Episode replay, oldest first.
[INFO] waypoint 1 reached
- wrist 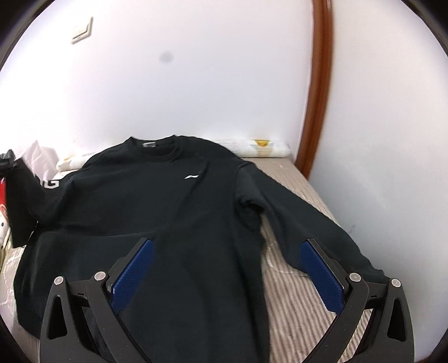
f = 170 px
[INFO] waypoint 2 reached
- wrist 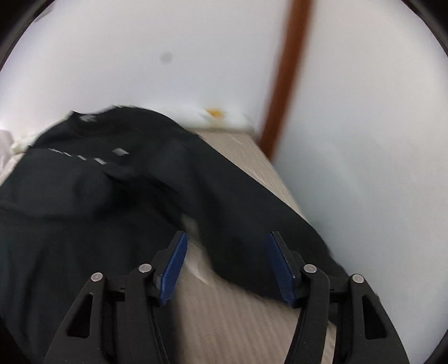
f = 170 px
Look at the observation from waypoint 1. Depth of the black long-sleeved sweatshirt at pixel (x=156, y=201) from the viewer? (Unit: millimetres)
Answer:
340 mm
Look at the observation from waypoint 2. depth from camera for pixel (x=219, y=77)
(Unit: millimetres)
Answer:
398 mm
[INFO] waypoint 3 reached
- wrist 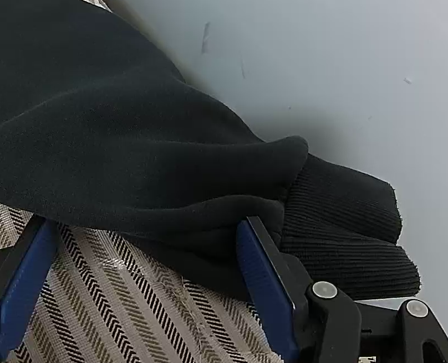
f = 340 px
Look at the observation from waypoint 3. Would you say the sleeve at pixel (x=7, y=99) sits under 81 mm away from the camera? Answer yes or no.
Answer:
no
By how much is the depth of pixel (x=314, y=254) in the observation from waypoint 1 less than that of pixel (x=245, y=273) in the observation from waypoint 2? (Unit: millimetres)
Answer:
87 mm
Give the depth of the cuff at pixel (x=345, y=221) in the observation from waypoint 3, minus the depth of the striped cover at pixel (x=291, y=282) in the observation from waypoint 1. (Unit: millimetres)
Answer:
-90 mm
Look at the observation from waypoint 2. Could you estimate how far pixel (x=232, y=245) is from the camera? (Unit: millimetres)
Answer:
193 mm
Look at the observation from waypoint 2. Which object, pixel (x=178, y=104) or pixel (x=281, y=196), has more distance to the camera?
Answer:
pixel (x=178, y=104)
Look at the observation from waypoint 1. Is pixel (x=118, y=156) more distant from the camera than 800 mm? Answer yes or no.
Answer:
no
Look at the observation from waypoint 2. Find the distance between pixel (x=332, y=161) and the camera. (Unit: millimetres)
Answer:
331 mm
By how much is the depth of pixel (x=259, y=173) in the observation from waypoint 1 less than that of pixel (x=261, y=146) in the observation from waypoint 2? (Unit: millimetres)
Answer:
122 mm
